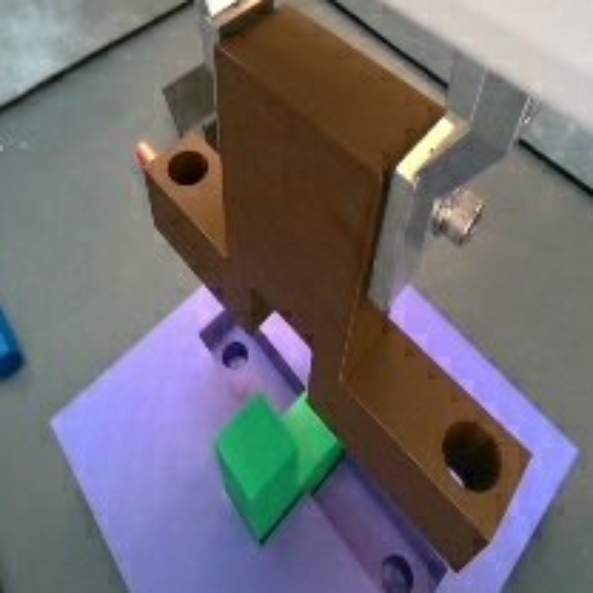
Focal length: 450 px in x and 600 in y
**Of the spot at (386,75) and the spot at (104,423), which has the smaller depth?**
The spot at (386,75).

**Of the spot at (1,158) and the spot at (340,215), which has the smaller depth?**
The spot at (340,215).

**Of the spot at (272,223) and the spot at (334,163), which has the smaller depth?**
The spot at (334,163).

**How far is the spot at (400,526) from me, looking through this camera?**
26.9 cm.

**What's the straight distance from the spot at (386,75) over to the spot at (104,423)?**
23.2 cm.

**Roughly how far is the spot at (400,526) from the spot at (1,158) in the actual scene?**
48.1 cm.

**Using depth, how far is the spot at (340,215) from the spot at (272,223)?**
3.5 cm.

